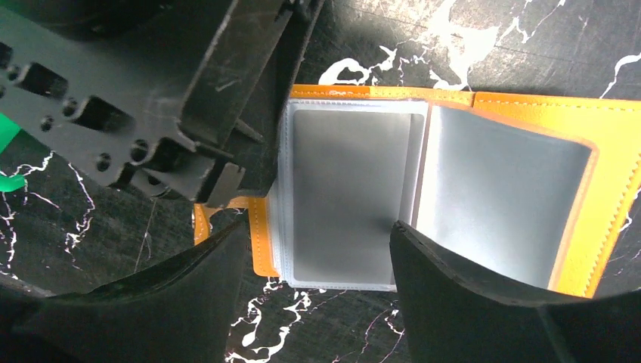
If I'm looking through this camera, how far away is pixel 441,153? About 14.1 centimetres.
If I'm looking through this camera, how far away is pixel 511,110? About 13.3 centimetres.
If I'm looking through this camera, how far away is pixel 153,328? About 6.7 centimetres.
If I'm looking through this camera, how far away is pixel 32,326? About 4.3 centimetres.
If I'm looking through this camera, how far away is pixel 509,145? About 12.9 centimetres.
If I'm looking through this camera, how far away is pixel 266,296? About 19.7 centimetres.
